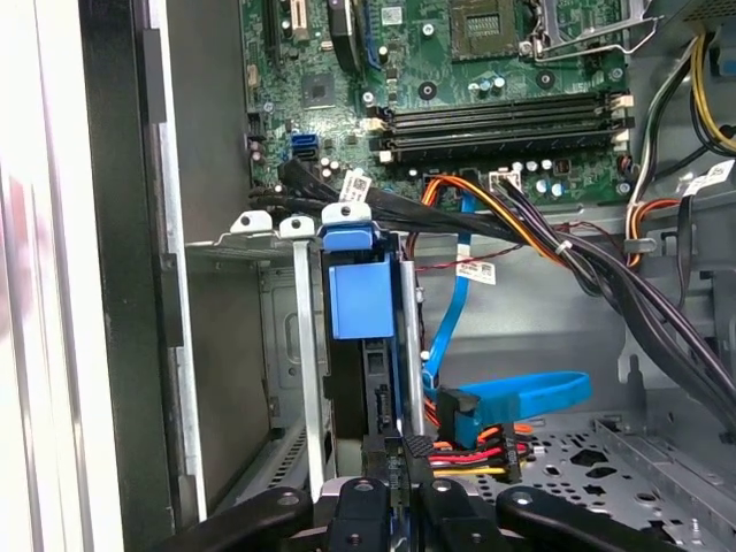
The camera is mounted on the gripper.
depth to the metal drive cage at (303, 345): 165 millimetres
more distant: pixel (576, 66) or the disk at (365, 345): pixel (576, 66)
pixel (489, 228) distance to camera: 243 millimetres
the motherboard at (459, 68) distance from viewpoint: 294 millimetres
